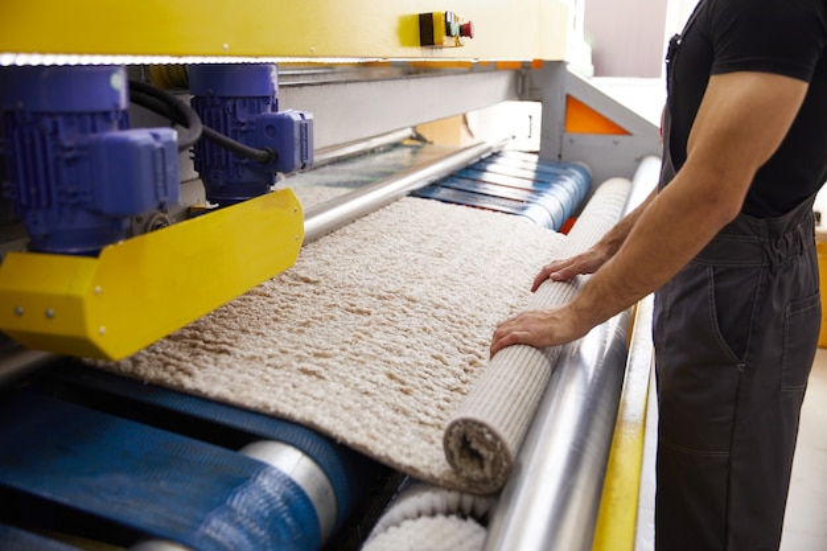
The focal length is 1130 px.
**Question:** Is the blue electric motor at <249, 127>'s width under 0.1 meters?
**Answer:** no

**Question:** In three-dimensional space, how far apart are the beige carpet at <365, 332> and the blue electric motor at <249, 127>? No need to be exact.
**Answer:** The direct distance between the beige carpet at <365, 332> and the blue electric motor at <249, 127> works out to 0.5 meters.

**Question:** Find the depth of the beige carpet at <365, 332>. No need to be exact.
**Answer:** Along the camera's viewing axis, the beige carpet at <365, 332> is 2.5 meters out.

